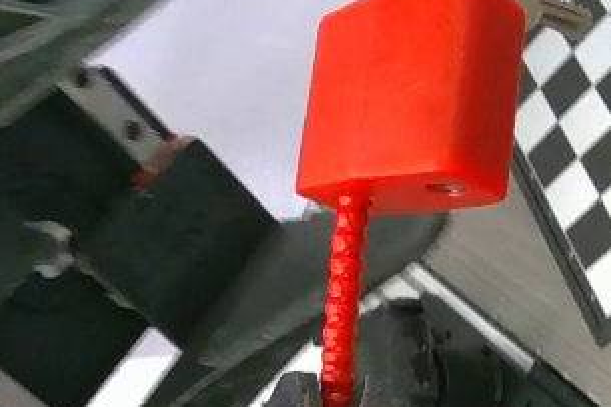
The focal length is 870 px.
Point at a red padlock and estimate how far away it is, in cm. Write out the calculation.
Pixel: (419, 47)
Opposite edges: (310, 79), (515, 103)
Size in pixels = √((515 - 310)² + (103 - 79)²) = 206 px
Real size ≈ 3.3 cm
Distance from the camera = focal length × real size / size in pixels = 870 × 3.3 / 206 = 13.9 cm
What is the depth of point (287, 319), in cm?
21.1
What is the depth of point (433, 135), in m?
0.12
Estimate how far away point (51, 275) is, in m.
0.24
